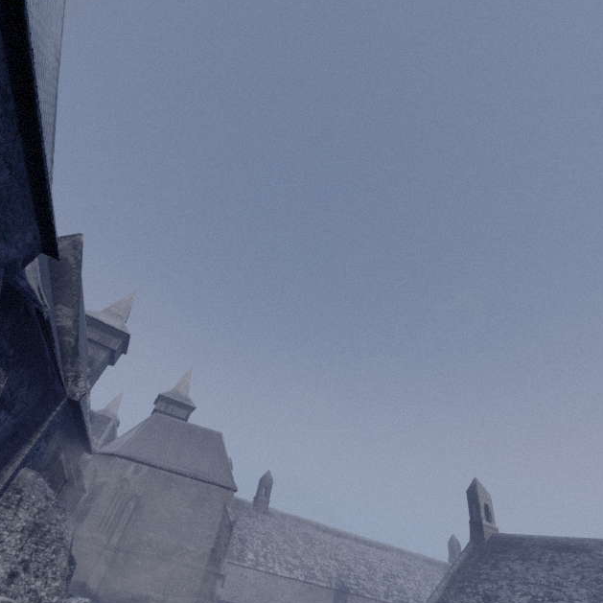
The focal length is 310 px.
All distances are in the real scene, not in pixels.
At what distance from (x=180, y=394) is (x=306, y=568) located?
24947 mm

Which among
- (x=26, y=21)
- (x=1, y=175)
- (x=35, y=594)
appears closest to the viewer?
(x=26, y=21)

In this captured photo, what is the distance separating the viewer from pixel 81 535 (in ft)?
69.6

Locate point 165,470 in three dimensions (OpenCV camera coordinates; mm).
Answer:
(-11009, 13633, 24744)

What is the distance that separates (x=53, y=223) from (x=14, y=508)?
32.8ft

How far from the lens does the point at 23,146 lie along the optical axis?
4.12 meters

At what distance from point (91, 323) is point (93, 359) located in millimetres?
2959

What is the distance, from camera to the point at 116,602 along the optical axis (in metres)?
19.4

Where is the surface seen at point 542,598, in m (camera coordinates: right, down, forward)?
(14.13, 17.47, 18.13)

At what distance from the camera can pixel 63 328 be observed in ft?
40.0

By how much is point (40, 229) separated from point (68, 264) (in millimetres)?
10142

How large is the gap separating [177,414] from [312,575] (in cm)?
2402

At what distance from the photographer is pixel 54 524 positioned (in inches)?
381

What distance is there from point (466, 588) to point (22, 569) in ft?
86.6

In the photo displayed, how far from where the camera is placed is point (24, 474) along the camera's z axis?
1004cm

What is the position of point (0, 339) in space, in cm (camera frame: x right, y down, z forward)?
(-658, 84, 667)

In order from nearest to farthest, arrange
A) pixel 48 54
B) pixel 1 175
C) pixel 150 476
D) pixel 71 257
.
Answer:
pixel 1 175, pixel 48 54, pixel 71 257, pixel 150 476

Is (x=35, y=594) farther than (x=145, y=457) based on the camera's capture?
No

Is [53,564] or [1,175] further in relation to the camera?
[53,564]

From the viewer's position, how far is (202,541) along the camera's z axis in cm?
2310

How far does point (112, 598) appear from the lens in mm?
19714

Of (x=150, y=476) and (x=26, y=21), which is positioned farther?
(x=150, y=476)

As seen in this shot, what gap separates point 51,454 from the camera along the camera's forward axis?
12.9 meters
